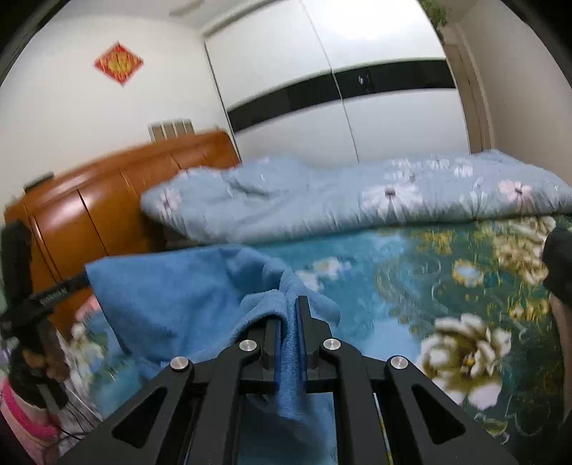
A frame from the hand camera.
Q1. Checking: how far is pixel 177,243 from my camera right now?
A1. Around 95.5 cm.

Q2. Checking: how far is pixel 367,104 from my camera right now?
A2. Around 139.8 cm.

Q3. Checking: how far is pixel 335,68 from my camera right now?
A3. Around 133.0 cm.

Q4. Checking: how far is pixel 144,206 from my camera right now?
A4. Around 89.6 cm.

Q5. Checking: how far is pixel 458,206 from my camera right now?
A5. Around 50.8 cm.

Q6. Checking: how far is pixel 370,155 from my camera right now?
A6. Around 158.1 cm.

